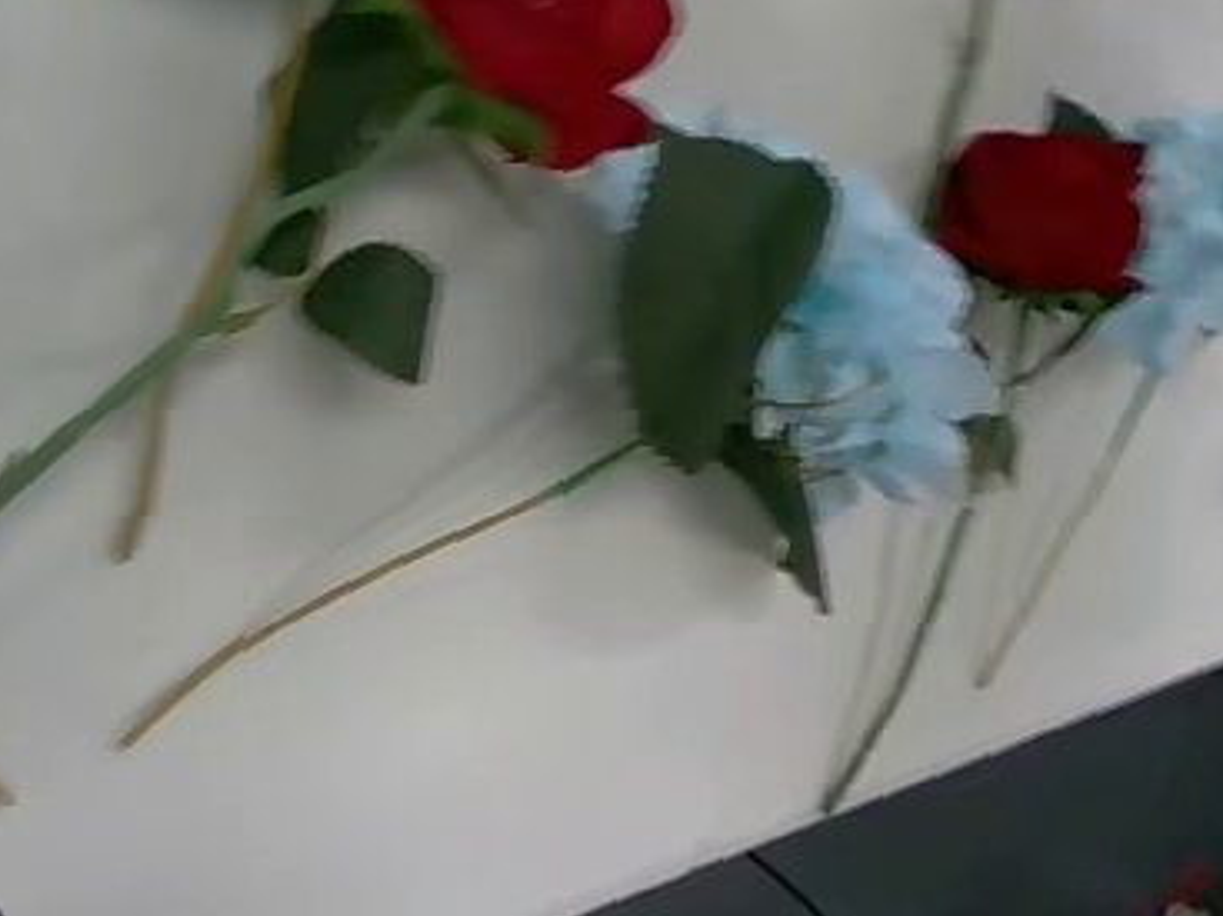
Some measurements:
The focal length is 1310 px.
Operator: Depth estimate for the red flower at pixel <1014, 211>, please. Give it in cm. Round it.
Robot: 50
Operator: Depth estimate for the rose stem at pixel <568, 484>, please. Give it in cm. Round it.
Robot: 43
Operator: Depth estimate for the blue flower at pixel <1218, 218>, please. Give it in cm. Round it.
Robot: 53
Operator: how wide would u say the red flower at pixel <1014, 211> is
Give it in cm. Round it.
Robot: 7
